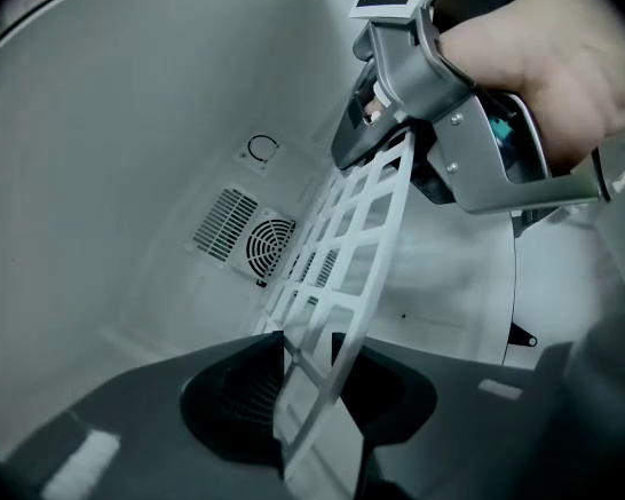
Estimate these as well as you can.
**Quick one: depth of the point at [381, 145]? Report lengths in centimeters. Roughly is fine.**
12

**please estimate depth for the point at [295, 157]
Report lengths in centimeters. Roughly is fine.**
25

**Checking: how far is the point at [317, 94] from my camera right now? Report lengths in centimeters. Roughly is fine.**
17

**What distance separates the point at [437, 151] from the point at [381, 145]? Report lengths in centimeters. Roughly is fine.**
6

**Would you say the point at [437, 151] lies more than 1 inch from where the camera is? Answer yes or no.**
yes

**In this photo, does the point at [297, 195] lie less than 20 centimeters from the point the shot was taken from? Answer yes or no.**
no

